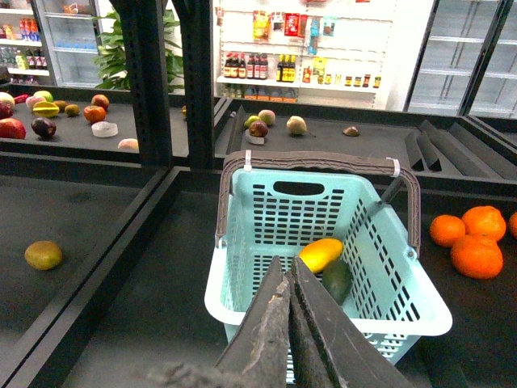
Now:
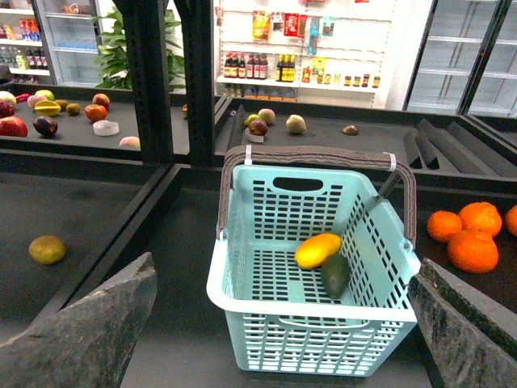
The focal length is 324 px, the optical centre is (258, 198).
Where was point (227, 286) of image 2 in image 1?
[226, 296]
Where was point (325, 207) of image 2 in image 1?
[326, 211]
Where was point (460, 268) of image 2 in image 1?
[463, 274]
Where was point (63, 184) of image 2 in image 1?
[60, 187]
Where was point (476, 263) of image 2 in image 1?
[480, 269]
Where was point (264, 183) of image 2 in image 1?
[264, 187]
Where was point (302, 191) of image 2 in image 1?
[303, 196]
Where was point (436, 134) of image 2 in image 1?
[438, 135]
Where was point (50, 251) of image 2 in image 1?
[46, 257]
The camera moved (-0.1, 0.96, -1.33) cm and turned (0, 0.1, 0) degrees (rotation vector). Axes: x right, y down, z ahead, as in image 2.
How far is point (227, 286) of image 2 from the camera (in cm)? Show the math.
Match in image 1: (226, 296)
Lens distortion: small
Corrected for the turn = (226, 296) rotated by (0, -0.1, 0) degrees = (225, 296)
Disparity in y = 296 - 286 = 10 px
Pixels from centre = 296 - 198 = 98 px
Depth = (focal length * move down - pixels from centre * move ahead) / disparity = (324 * 0.96 - 98 * (-1.33)) / 10 = (311.04 - (-130.34)) / 10 = 441.38 / 10 = 44.1 cm
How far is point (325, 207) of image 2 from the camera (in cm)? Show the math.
Match in image 1: (326, 211)
Lens distortion: small
Corrected for the turn = (326, 211) rotated by (0, -0.1, 0) degrees = (325, 211)
Disparity in y = 211 - 207 = 4 px, too small to triangulate
Depth by eye ≈ 70.1 cm
